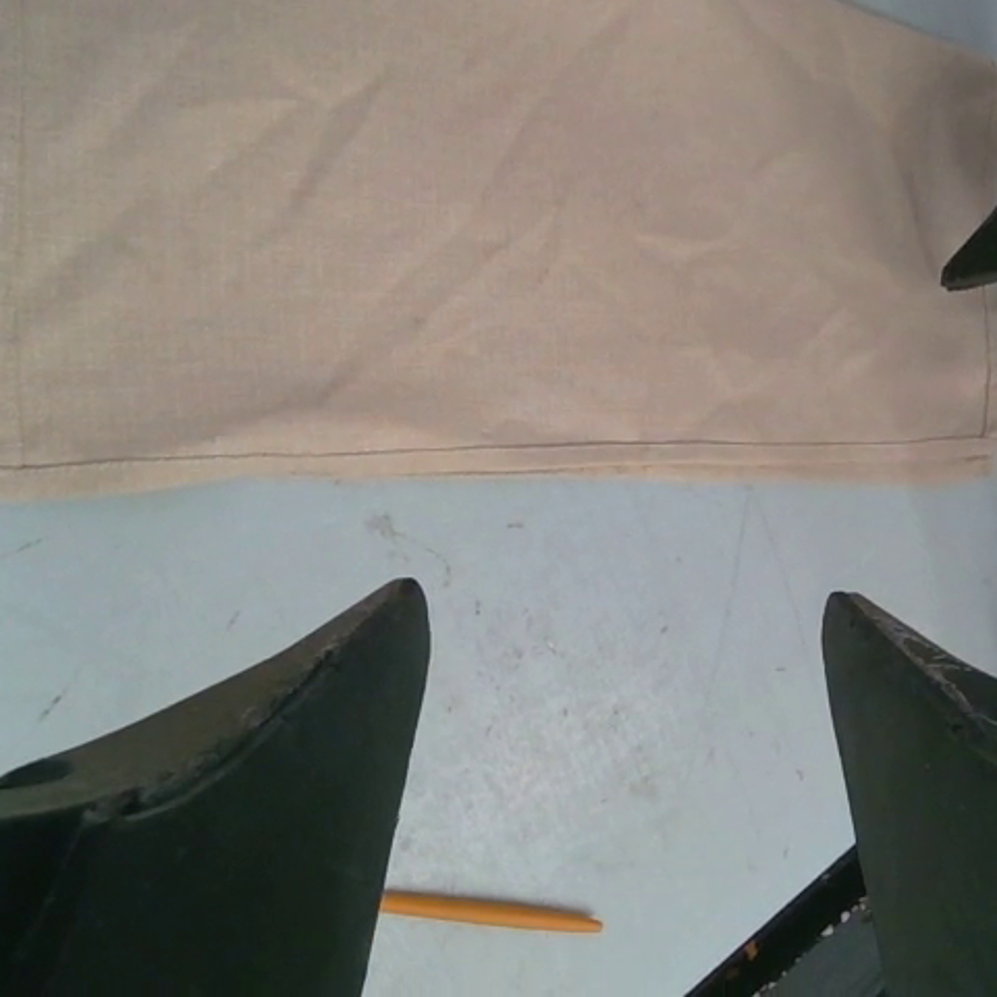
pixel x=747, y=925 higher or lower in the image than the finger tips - Lower
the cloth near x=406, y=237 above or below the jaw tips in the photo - Above
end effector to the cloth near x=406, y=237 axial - 0.221 m
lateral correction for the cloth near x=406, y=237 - Left
